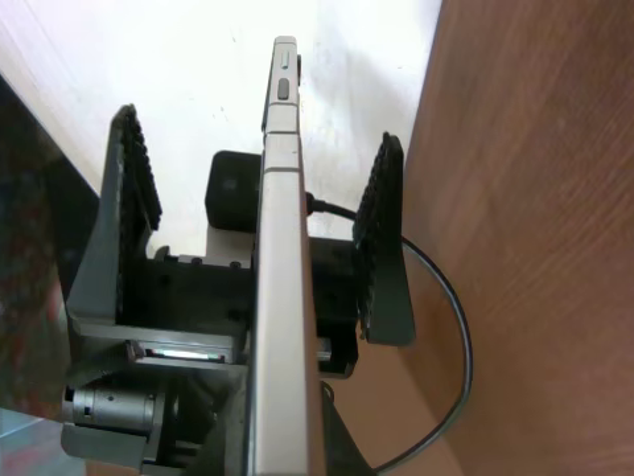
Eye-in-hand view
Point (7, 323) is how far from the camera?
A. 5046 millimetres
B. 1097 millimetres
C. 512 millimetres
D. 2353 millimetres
D. 2353 millimetres

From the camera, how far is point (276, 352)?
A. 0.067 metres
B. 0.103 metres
A. 0.067 metres

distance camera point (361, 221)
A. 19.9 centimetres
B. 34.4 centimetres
A. 19.9 centimetres

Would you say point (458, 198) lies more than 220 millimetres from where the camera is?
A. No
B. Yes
B. Yes

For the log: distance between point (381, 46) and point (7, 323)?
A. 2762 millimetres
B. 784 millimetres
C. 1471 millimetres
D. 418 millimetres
A. 2762 millimetres

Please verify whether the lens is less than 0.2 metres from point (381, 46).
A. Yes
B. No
B. No

